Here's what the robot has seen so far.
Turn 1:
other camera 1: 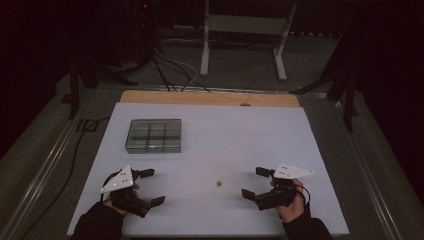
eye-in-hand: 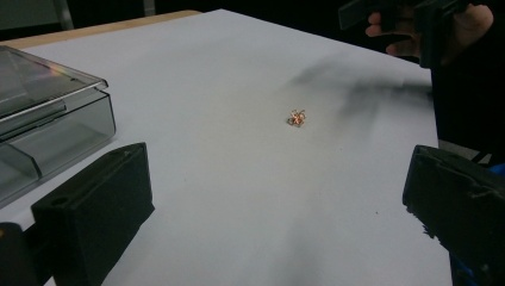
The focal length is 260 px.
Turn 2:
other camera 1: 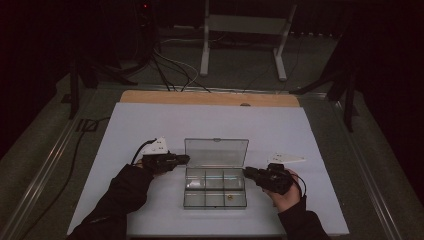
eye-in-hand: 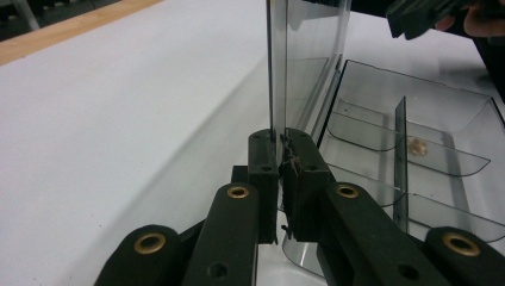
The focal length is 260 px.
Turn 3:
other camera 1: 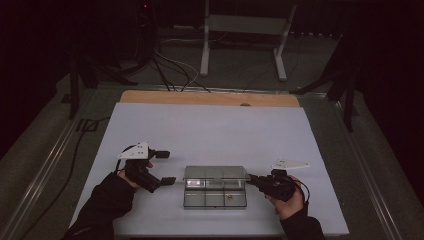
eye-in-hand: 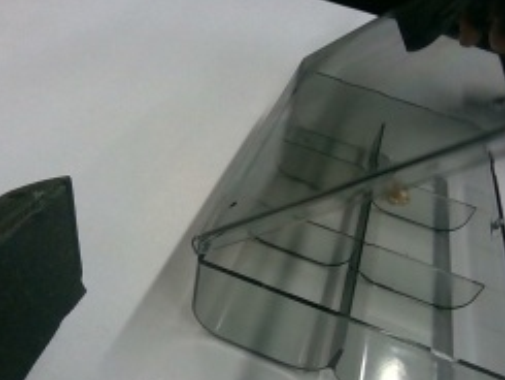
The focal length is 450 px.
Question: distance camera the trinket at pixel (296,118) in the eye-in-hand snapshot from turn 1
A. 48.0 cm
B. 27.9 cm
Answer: B

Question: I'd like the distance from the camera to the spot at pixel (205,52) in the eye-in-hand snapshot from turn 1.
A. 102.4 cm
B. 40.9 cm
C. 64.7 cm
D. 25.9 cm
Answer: B

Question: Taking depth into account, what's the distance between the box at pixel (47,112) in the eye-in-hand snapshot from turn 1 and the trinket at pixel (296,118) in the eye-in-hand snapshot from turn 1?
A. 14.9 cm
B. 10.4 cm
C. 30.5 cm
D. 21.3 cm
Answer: D

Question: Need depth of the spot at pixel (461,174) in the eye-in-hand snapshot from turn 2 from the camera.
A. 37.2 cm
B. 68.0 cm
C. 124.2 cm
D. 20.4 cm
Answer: D

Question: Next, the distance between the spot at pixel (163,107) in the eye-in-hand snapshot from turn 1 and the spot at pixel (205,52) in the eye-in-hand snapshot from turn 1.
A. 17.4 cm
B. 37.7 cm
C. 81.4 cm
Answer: A

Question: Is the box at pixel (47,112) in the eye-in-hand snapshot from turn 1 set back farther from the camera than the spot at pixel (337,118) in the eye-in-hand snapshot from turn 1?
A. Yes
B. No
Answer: B

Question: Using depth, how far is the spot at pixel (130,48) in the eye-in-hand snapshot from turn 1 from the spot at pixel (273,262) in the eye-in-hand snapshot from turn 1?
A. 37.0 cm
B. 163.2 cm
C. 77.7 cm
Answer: A

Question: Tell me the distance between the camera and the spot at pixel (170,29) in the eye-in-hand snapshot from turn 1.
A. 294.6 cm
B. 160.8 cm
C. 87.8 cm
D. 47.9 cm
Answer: D

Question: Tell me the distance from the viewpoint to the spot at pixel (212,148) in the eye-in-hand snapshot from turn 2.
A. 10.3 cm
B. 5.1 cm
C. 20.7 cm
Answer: C

